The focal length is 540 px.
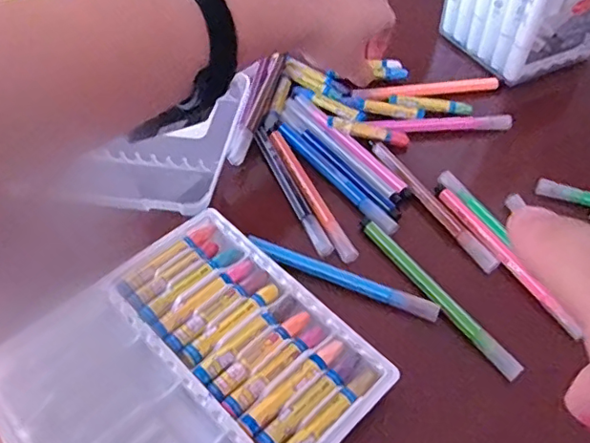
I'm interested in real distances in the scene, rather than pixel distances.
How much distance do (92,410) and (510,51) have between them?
0.414 meters

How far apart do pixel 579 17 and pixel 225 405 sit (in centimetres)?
41.2

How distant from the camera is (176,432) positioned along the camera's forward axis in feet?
0.912

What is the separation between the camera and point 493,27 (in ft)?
1.529

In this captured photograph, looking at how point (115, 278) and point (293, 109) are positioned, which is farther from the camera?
point (293, 109)

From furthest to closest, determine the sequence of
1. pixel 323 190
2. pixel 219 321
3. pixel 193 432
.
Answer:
1. pixel 323 190
2. pixel 219 321
3. pixel 193 432

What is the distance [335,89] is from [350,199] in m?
0.123

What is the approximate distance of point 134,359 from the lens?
0.299 metres

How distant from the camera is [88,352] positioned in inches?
11.86

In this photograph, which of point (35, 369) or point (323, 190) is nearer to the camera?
point (35, 369)

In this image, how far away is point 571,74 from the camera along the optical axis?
0.502 m

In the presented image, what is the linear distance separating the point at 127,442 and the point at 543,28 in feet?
1.379

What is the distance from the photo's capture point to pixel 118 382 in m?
0.292

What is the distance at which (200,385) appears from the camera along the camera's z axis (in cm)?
28.5

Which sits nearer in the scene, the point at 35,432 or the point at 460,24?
the point at 35,432

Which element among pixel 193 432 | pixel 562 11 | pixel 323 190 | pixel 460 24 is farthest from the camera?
pixel 460 24

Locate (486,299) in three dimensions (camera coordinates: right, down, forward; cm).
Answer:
(11.9, 4.8, 33.5)

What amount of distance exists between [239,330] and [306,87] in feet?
0.793

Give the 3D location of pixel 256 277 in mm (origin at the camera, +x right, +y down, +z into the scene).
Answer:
(-24, 34, 333)

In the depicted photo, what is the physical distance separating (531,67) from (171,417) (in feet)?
1.312

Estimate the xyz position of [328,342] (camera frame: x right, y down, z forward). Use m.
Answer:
(0.019, 0.068, 0.307)

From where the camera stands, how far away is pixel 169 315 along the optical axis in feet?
1.028

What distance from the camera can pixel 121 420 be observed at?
28.0 centimetres
